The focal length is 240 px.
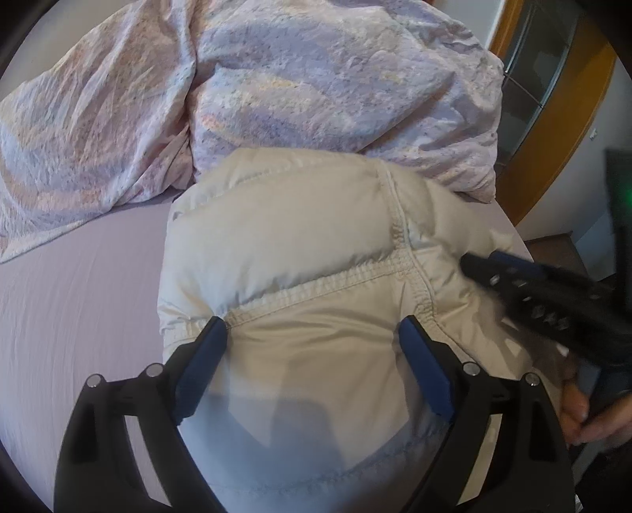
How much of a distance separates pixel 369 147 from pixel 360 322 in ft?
0.914

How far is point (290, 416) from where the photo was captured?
0.318ft

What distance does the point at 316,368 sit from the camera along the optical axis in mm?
110

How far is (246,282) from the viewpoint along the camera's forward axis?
123 millimetres

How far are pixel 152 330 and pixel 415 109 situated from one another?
409mm

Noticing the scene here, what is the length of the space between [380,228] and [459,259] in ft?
0.235

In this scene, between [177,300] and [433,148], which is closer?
[177,300]

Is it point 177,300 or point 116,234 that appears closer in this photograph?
point 177,300

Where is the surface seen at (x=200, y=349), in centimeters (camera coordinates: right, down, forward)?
(-4.7, 3.6, 8.7)

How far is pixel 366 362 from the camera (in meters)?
0.115

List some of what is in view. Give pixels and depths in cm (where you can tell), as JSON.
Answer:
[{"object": "cream quilted puffer jacket", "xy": [300, 244], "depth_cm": 12.9}, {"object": "crumpled pastel duvet", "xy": [237, 87], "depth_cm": 22.8}, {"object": "lilac bed sheet", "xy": [79, 316]}]

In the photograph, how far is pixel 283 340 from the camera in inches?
4.59

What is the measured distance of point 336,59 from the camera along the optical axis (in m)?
0.216

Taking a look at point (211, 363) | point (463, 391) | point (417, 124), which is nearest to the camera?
point (463, 391)

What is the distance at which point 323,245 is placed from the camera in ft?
0.426

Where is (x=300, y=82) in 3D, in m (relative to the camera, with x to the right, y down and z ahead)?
(-0.018, -0.221, 0.243)

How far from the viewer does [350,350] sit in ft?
0.385

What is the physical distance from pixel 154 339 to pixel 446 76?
0.477 meters
